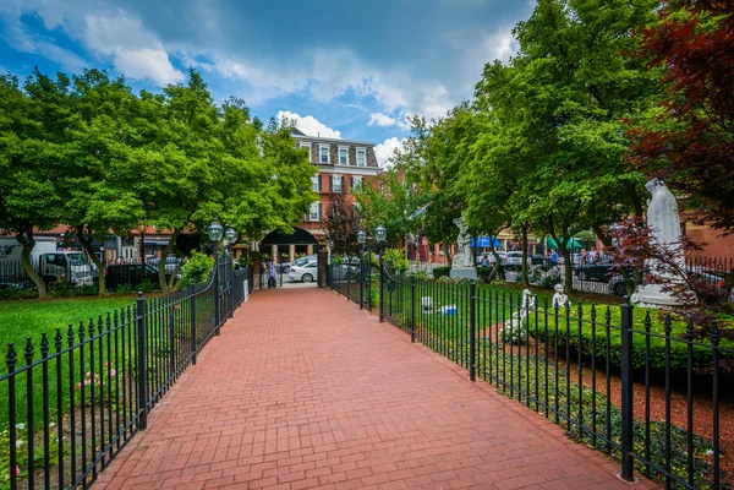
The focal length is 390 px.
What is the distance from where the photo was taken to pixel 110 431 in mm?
3266

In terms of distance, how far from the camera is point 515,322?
7547 mm

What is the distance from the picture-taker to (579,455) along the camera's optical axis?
3.34 meters

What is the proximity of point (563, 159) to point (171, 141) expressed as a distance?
14.1 m

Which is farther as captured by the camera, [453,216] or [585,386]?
[453,216]

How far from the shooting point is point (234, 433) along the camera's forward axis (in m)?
3.88

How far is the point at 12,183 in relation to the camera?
1390 cm

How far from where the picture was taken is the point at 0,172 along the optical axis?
1364cm

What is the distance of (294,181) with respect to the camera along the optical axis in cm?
1983

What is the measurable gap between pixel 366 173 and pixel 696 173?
41171 mm

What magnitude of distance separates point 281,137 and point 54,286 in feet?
42.7

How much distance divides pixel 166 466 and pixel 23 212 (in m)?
15.6

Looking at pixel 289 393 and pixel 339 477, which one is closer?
pixel 339 477

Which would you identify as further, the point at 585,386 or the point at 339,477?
the point at 585,386

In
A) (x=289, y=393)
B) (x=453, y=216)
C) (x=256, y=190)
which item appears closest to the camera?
(x=289, y=393)

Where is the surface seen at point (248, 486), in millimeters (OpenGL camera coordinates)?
(-914, -1870, -2984)

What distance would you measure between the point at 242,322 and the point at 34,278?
12188 millimetres

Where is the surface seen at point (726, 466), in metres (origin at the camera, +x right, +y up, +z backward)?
(3.05, -1.88, -3.28)

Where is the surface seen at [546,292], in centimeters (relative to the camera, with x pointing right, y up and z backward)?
(769, -202, -1655)

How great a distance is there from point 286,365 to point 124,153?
12209mm

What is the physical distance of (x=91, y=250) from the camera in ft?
55.2

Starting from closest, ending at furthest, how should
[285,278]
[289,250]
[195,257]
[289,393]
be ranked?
1. [289,393]
2. [195,257]
3. [285,278]
4. [289,250]

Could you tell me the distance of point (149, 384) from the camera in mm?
4637
